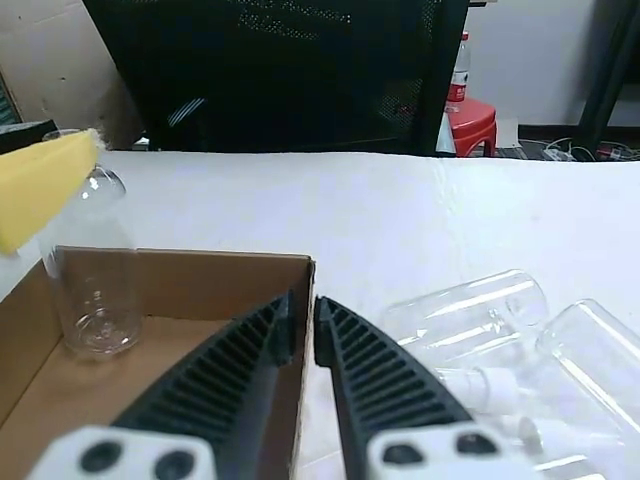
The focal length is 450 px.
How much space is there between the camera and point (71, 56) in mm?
1182

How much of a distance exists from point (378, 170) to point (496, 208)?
0.376 feet

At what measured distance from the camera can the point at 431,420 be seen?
3.32 inches

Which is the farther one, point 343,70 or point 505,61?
point 505,61

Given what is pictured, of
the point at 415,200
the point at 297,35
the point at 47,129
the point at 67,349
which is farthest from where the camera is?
the point at 297,35

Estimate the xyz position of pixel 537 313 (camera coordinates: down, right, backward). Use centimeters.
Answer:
(4.6, 13.1, -28.6)

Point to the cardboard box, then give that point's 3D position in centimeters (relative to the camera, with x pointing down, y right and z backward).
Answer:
(199,276), at (2.0, -7.3, -25.4)

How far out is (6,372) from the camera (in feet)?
0.735

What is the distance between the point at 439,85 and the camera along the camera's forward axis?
0.570 m

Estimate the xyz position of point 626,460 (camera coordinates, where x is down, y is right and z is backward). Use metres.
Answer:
(0.103, 0.139, -0.210)

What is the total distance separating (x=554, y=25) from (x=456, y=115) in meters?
0.737

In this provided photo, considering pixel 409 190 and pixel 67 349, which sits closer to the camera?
pixel 67 349

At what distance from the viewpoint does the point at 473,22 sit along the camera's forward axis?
176.2cm

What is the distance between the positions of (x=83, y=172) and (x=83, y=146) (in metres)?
0.010

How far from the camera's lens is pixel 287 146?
0.658 m

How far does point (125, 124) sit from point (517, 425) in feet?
4.968

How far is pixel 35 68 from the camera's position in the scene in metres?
1.061

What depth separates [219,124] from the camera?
2.101ft
